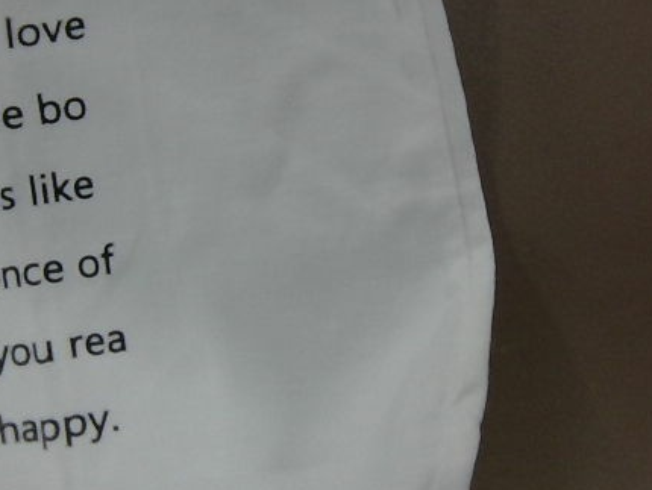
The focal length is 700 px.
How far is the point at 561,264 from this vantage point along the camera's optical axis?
0.640 ft

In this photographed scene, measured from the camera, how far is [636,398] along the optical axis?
0.642ft

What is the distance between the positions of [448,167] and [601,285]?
0.054m

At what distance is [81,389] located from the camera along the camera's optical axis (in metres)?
0.202

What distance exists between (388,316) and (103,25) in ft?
0.376

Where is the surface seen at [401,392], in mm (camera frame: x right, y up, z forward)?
(20, -40, 192)

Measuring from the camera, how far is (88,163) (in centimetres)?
19.9

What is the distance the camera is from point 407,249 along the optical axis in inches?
7.65

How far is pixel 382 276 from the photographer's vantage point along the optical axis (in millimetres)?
195

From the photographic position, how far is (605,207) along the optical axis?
0.193 m

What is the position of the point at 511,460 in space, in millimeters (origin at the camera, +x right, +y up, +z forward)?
(52, -61, 199)

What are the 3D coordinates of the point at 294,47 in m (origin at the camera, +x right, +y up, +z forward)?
(-0.009, 0.055, 0.195)

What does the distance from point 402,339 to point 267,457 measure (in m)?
0.051

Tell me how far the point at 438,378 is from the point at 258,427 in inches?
2.07

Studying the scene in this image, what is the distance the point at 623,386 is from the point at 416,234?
0.236ft

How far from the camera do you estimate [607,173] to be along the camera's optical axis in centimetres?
19.3

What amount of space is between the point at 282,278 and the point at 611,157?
97 millimetres

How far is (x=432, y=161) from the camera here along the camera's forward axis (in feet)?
0.634
